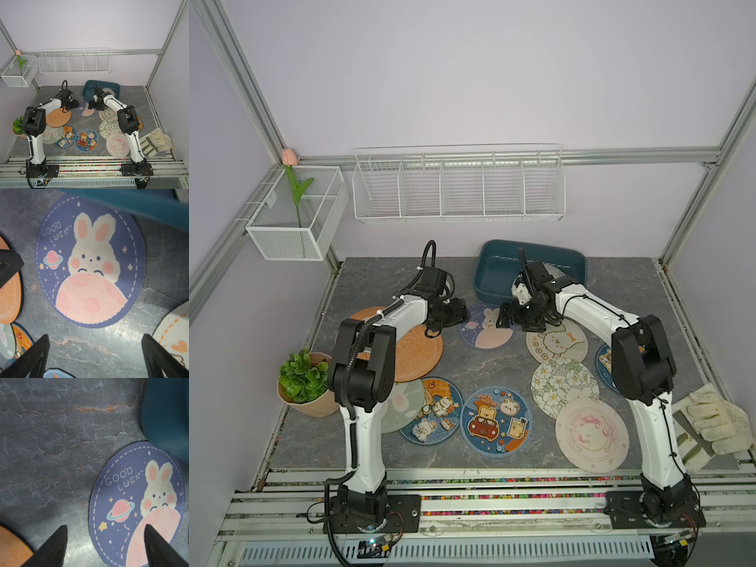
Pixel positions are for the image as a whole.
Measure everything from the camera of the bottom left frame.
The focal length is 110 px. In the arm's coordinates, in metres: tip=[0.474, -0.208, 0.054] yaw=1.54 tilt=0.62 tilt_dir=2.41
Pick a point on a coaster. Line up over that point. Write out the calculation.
Coaster: pixel (135, 502)
Where the gripper would land: (91, 517)
Error right in the picture ≈ 0.064 m
Error up in the picture ≈ 0.010 m
Picture right, in the arm's axes = (cos(yaw), sin(yaw)) = (cos(1.54), sin(1.54)) = (0.031, 1.000)
Picture up, in the arm's axes = (-sin(yaw), cos(yaw)) = (-1.000, 0.031)
Move = error right × picture right + error up × picture up = 0.064 × (0.031, 1.000) + 0.010 × (-1.000, 0.031) = (-0.008, 0.064) m
New position = tip + move = (0.474, -0.208) + (-0.008, 0.064) = (0.466, -0.144) m
Distance to move = √((-0.008)² + 0.064²) = 0.064 m
Lined up before the move (within 0.02 m)? 0.064 ≥ 0.02, so no
